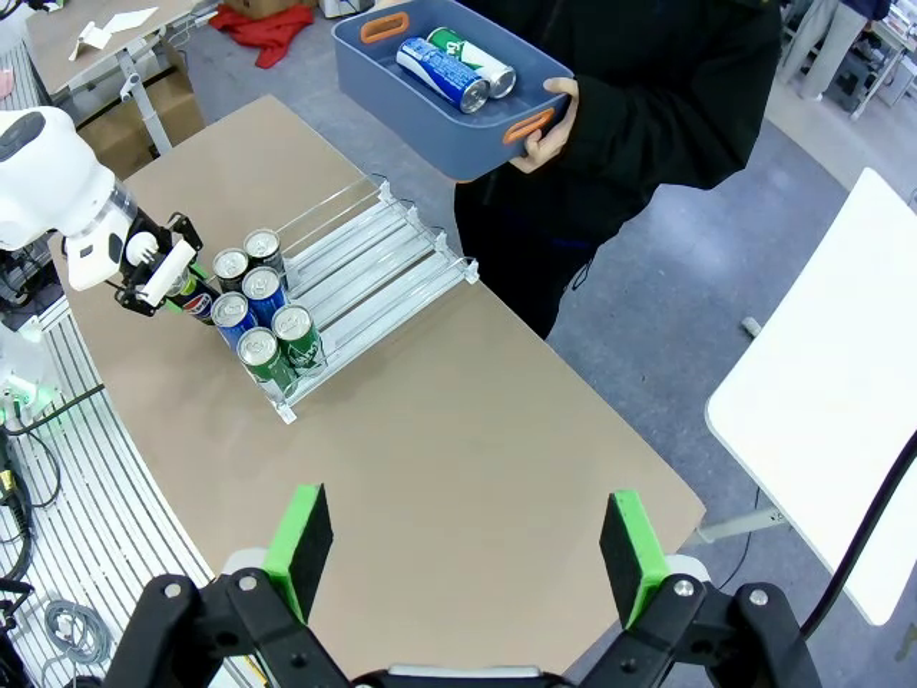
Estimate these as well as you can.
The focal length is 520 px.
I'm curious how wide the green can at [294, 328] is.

0.052 m.

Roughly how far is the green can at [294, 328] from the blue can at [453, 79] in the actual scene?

0.366 m.

